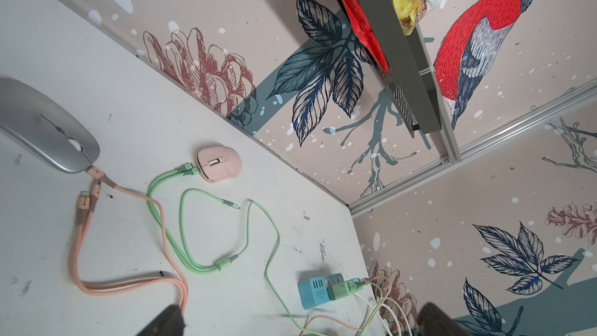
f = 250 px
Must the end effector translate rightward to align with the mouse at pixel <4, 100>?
No
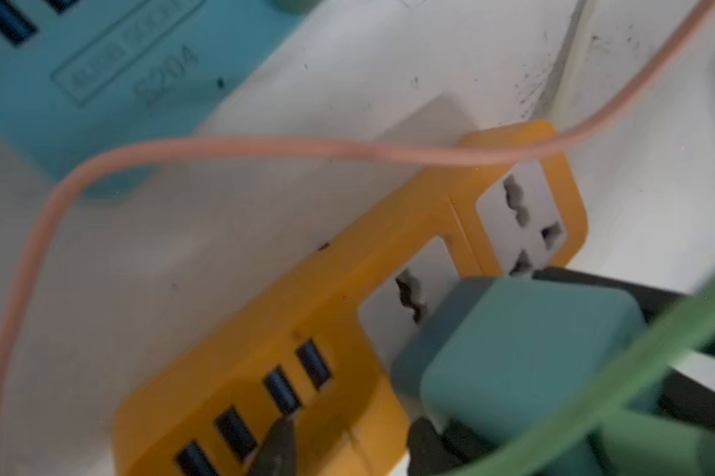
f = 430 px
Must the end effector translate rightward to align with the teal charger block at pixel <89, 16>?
No
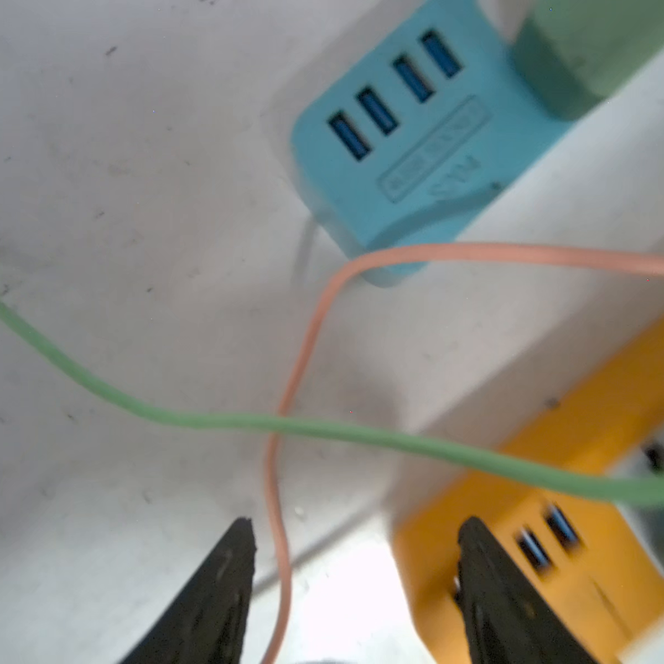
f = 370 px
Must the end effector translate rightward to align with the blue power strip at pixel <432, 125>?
Yes
